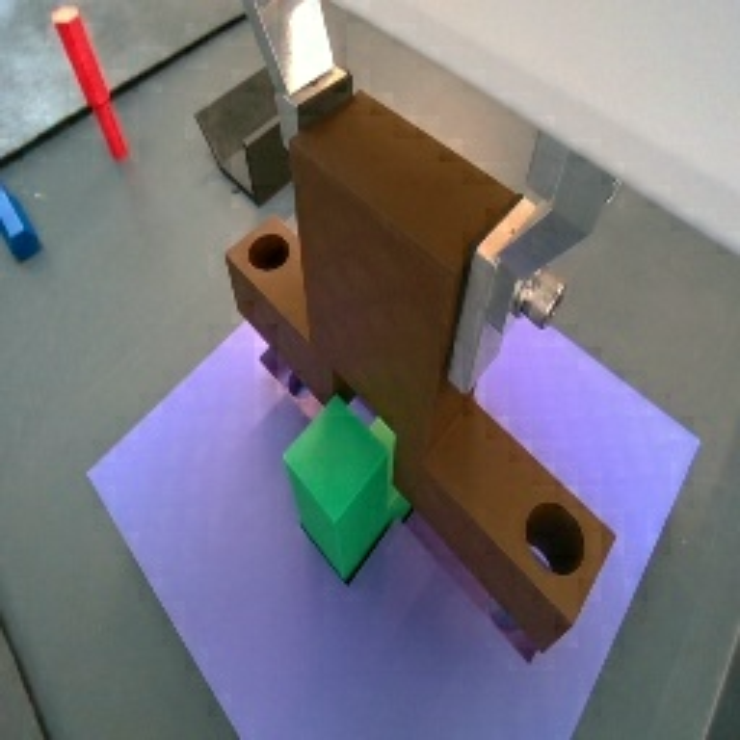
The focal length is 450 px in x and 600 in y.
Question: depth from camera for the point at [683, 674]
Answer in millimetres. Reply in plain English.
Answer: The point at [683, 674] has a depth from the camera of 236 mm.

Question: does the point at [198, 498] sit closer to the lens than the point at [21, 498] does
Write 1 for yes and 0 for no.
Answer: 1

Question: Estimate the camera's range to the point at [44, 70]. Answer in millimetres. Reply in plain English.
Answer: The camera is separated from the point at [44, 70] by 465 mm.

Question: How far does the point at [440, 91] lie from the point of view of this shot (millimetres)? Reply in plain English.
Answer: The point at [440, 91] has a depth from the camera of 488 mm.

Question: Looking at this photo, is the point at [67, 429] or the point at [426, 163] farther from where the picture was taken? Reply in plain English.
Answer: Of the pair the point at [67, 429] and the point at [426, 163], the one farther out is the point at [67, 429].

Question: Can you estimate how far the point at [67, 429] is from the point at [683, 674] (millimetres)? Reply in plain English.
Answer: The distance of the point at [683, 674] from the point at [67, 429] is about 393 mm.

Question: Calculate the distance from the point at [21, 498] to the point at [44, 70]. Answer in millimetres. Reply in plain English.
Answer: A straight line from the point at [21, 498] to the point at [44, 70] would be 359 mm long.

